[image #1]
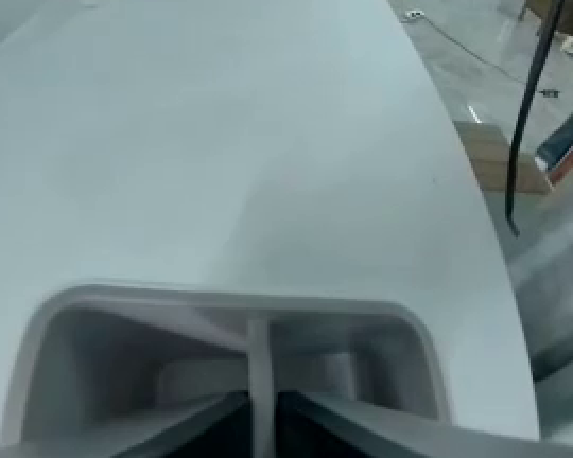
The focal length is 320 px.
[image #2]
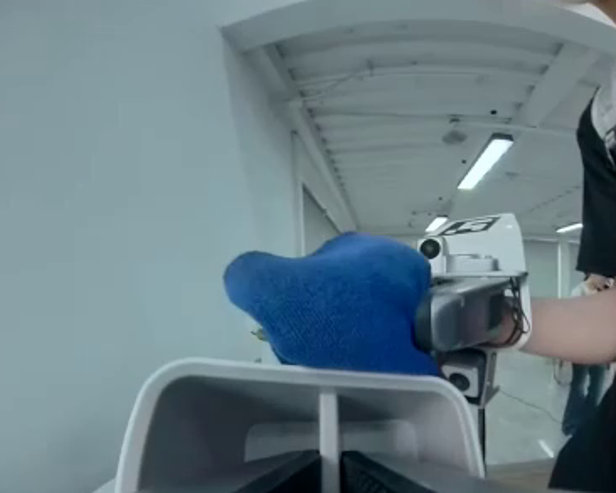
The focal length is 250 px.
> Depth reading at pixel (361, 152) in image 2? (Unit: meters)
2.758
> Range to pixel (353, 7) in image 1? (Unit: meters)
0.399
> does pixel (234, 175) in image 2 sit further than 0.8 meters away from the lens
yep
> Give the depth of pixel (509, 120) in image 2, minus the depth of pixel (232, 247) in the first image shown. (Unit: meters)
1.640
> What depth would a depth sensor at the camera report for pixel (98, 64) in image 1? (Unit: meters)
0.310
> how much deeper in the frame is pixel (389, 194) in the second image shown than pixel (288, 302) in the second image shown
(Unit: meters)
3.644
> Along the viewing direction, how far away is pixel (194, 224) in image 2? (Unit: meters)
0.882
